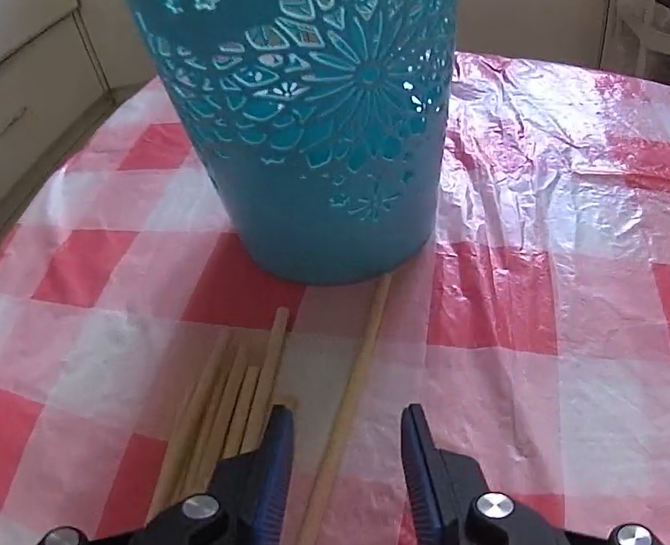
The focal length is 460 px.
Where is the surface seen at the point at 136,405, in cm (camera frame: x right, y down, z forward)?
(-8.4, 5.4, 17.6)

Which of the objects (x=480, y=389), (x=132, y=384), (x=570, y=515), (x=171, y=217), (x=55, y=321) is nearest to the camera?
(x=570, y=515)

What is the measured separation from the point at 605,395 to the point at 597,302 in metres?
0.045

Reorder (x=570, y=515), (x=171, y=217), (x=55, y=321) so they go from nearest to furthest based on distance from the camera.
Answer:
(x=570, y=515)
(x=55, y=321)
(x=171, y=217)

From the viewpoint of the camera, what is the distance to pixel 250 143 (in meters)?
0.144

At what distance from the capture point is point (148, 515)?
0.142 meters

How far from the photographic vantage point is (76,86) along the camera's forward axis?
4.019 feet

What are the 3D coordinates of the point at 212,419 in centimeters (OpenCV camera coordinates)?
(-4.7, 5.6, 16.8)

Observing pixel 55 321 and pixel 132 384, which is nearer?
pixel 132 384

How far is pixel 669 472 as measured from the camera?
12.3cm

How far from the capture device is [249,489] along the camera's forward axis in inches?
3.17

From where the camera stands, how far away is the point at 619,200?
0.708ft

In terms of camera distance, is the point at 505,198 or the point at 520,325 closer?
the point at 520,325

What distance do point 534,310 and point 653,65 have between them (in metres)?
0.850

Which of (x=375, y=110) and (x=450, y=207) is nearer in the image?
(x=375, y=110)

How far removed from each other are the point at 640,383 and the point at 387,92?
5.63 inches

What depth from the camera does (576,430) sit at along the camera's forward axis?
143 millimetres

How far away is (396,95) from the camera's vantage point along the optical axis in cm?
13.7

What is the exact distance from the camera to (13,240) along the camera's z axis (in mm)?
265

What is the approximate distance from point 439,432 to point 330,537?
0.173 feet

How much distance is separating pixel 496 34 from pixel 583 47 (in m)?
0.215

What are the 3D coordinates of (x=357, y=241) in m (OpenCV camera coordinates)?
(0.009, -0.012, 0.183)

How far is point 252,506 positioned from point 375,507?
7.7 centimetres
